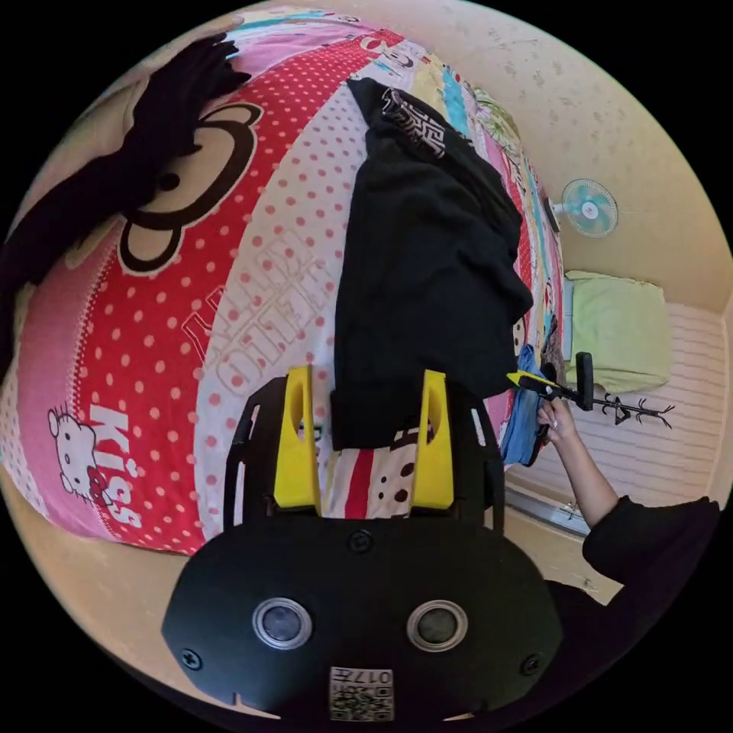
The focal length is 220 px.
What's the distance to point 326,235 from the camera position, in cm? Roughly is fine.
approx. 14 centimetres
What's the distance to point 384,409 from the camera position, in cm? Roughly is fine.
approx. 18 centimetres
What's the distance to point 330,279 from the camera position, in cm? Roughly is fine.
approx. 15 centimetres
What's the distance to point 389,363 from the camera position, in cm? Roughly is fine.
approx. 18 centimetres
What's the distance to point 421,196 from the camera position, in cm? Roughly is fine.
approx. 17 centimetres
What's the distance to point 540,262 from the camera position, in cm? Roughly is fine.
approx. 49 centimetres
